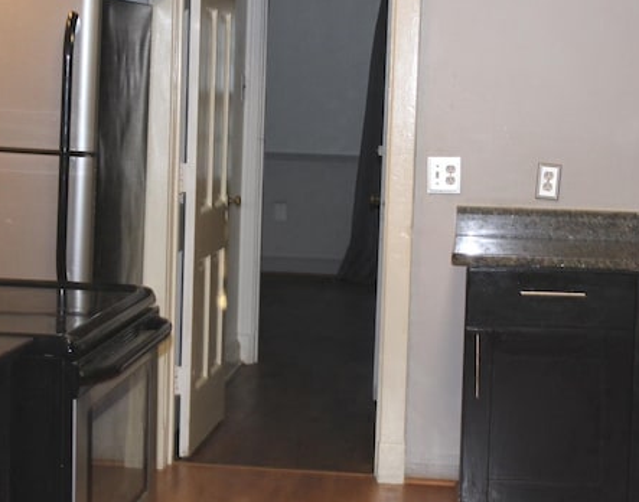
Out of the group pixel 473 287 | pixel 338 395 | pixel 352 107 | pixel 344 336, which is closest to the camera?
pixel 473 287

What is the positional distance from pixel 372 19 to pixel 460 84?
18.0 feet

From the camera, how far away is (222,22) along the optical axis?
17.3ft

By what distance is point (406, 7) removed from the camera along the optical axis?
15.0 feet

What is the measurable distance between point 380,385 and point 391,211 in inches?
25.9

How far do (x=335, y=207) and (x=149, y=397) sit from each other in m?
7.30

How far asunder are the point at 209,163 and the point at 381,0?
5128 millimetres

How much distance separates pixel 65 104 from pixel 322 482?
1.67m

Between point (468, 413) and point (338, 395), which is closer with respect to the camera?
point (468, 413)

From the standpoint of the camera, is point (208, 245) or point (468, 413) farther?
point (208, 245)

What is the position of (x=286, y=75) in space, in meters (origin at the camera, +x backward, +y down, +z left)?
(-10.08, -1.38, 0.26)

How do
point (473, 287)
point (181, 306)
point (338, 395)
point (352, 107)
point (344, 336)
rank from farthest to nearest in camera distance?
point (352, 107)
point (344, 336)
point (338, 395)
point (181, 306)
point (473, 287)

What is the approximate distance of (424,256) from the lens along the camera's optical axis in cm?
471

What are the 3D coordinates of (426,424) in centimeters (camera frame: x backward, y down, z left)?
(-477, 65, -40)

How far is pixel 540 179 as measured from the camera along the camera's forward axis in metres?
4.63

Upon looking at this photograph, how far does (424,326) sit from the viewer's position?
15.5 ft

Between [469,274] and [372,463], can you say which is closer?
[469,274]

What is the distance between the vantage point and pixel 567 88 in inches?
182

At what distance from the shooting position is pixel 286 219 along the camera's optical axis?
400 inches

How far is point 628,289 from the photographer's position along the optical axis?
13.5 ft

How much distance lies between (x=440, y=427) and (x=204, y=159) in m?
1.38

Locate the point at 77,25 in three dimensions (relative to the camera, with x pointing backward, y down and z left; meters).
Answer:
(-4.33, -0.76, 0.82)

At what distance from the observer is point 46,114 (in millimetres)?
4399
